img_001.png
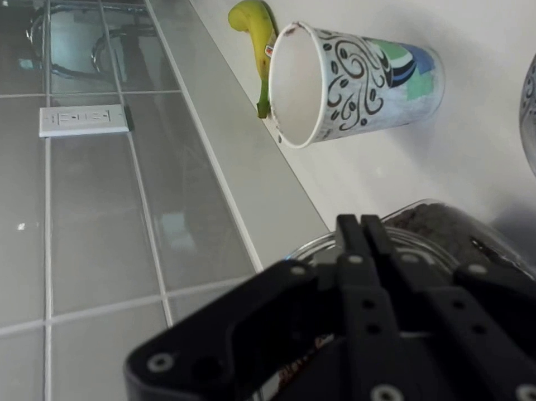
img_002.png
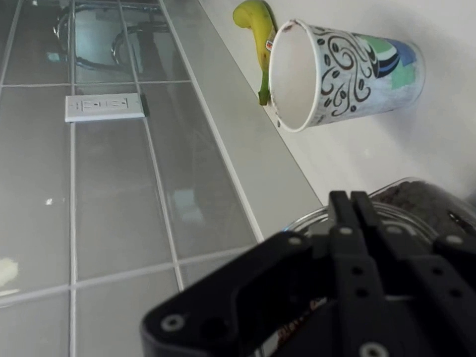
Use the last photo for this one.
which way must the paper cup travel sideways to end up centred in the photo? left
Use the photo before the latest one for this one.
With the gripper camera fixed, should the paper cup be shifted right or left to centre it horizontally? left
